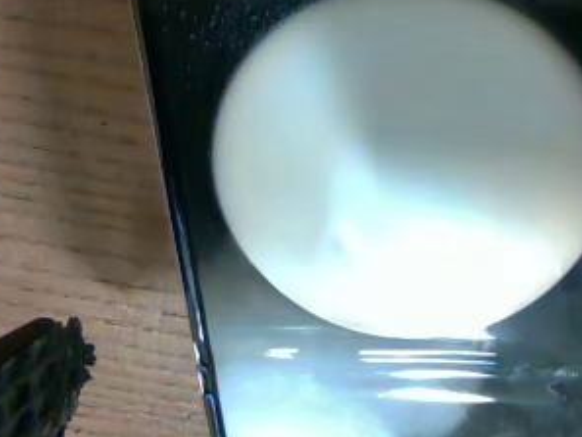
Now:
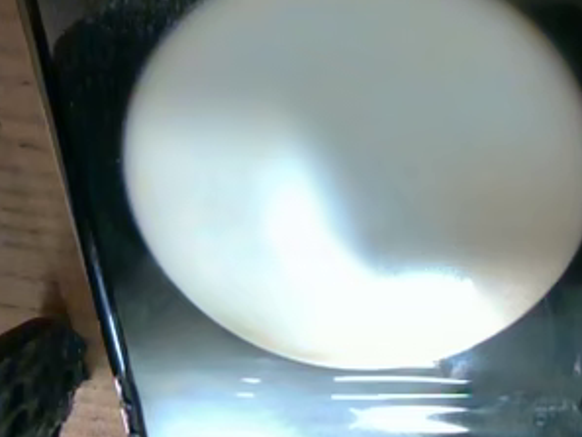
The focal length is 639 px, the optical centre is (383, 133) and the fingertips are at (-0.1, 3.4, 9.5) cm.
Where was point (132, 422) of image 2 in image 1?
[206, 383]
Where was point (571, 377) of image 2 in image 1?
out of view
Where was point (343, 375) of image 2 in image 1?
[390, 344]
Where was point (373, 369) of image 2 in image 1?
[416, 339]
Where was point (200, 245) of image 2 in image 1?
[274, 227]
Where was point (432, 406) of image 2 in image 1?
[466, 376]
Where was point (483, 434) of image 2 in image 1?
[511, 403]
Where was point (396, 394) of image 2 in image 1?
[435, 364]
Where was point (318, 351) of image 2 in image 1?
[369, 322]
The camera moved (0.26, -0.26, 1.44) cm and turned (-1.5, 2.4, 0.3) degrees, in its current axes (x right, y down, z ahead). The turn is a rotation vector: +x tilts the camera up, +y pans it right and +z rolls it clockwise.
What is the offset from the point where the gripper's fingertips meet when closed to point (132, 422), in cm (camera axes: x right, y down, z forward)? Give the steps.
Match in image 1: (206, 383)
Lens distortion: small
Without the rotation = (206, 383) rotated by (1.5, -2.4, -0.3) degrees = (180, 368)
Disparity in y = 368 - 422 = -54 px
Pixels from centre = 368 - 133 = 235 px
Depth = (focal length × move down - pixels from centre × move ahead) / disparity = (639 × (-0.26) - 235 × 1.44) / (-54) = (-166.14 - 338.4) / (-54) = -504.54 / (-54) = 9.3 cm
Right of the camera = (x - centre x) × depth / focal length = (132 - 383) × 9.3 / 639 = -3.7 cm
Down from the camera = (y - centre y) × depth / focal length = (422 - 133) × 9.3 / 639 = 4.2 cm
Offset = (right, down, depth) - fingertips = (-3.7, 4.2, 9.3) - (-0.1, 3.4, 9.5) = (-3.6, 0.8, -0.2) cm
Between the fingers? maybe
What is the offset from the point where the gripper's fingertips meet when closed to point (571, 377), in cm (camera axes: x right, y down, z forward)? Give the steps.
Match in image 1: out of view, so can't triangulate
Depth by eye ≈ 8.8 cm
Right of the camera = (x - centre x) × depth / focal length = (571 - 383) × 8.8 / 639 = 2.6 cm
Down from the camera = (y - centre y) × depth / focal length = (377 - 133) × 8.8 / 639 = 3.4 cm
Offset = (right, down, depth) - fingertips = (2.6, 3.4, 8.8) - (-0.1, 3.4, 9.5) = (2.7, 0.0, -0.7) cm
Between the fingers? maybe
